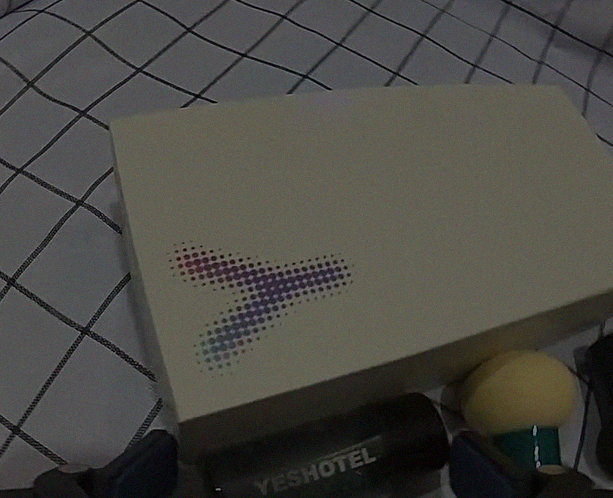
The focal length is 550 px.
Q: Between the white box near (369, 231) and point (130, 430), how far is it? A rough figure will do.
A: About 90mm.
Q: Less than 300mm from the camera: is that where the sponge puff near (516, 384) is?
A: Yes.
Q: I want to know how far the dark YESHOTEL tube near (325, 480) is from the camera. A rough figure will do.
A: About 130mm.
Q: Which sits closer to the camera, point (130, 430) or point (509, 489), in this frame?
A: Point (509, 489).
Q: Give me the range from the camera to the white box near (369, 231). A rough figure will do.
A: About 142mm.
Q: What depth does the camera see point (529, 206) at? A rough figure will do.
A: About 161mm.
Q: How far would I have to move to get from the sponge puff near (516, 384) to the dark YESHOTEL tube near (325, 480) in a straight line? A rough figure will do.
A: About 63mm.
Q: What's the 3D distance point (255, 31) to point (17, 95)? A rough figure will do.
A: About 125mm.
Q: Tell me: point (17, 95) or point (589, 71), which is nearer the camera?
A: Point (17, 95).
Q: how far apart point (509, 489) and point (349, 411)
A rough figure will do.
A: About 52mm.
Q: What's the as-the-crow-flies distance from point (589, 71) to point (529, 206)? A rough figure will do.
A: About 215mm.
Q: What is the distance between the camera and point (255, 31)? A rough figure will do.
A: About 272mm.
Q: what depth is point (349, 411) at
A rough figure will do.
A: About 142mm.
